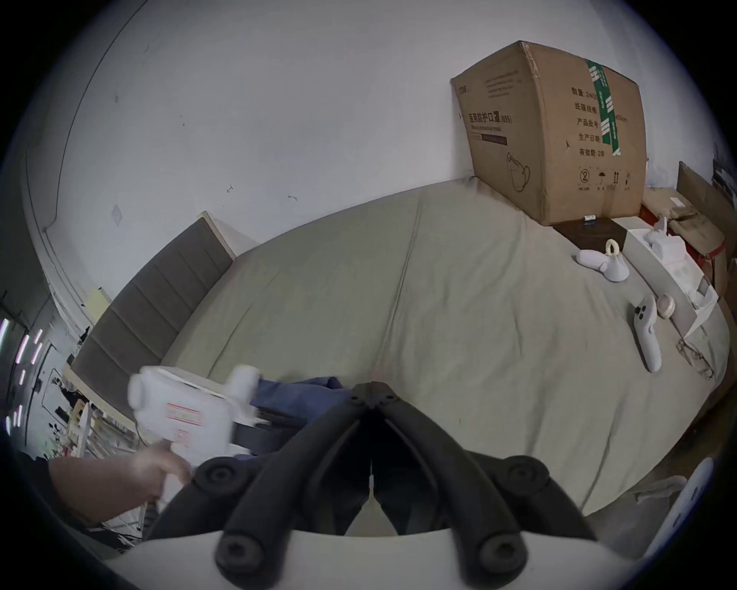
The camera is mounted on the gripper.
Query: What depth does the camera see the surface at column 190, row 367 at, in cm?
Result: 52.6 cm
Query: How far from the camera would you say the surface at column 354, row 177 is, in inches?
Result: 38.1 in
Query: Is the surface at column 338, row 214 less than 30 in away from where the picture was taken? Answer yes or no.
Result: No
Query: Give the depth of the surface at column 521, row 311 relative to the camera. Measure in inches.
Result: 12.3 in
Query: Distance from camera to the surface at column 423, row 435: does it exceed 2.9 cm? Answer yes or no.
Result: Yes
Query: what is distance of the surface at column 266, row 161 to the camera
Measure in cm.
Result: 90.4 cm
